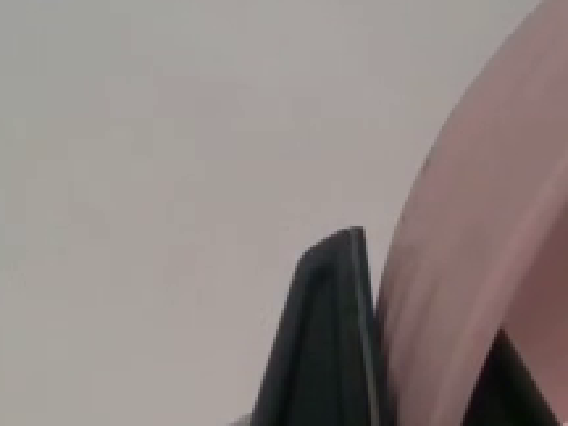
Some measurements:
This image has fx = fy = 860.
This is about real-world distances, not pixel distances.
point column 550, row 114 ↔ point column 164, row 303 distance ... 33.6 cm
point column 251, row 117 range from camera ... 55.4 cm
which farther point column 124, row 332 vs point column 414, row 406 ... Point column 124, row 332
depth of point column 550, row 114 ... 7.9 cm
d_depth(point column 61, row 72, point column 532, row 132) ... 49.5 cm
